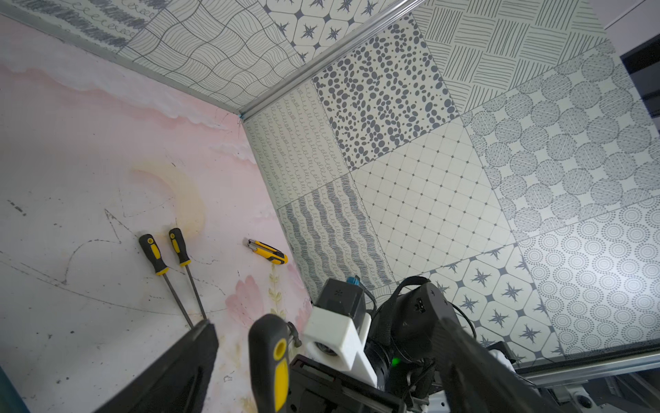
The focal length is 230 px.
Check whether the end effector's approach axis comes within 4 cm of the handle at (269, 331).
yes
